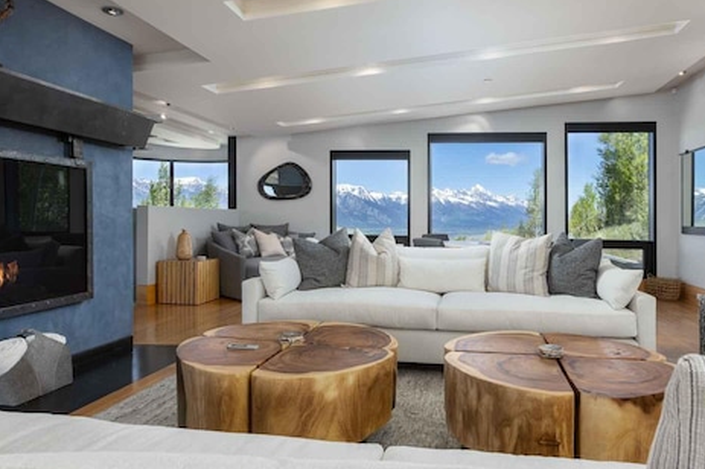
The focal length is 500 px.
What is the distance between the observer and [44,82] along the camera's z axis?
303 centimetres

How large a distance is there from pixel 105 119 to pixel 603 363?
3.51m

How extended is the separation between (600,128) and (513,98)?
1.56m

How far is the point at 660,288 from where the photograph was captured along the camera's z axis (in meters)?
6.38

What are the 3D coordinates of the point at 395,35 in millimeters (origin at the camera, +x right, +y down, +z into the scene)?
(334, -1543, 3799)

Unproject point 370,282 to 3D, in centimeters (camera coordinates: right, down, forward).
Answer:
(15, 37, 391)

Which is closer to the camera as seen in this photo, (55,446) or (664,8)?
(55,446)

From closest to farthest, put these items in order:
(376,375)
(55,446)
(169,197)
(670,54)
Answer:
(55,446), (376,375), (670,54), (169,197)

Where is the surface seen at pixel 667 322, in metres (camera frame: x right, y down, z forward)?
(3.24, 0.89, 5.05)

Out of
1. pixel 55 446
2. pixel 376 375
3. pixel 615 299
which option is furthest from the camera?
pixel 615 299

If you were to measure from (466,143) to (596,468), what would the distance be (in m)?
6.78

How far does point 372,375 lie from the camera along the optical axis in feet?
6.91

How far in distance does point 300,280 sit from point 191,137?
5550 millimetres

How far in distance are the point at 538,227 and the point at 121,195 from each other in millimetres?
5789

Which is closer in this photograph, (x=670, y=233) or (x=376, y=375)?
(x=376, y=375)

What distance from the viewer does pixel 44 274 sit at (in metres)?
3.38

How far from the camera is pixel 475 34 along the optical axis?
3.89 metres

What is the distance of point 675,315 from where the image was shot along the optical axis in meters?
5.36

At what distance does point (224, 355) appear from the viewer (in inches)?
87.5

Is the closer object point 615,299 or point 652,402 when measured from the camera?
point 652,402

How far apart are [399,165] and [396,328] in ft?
15.5

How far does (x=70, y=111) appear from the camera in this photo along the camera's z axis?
10.8 ft

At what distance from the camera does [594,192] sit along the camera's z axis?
7.10m
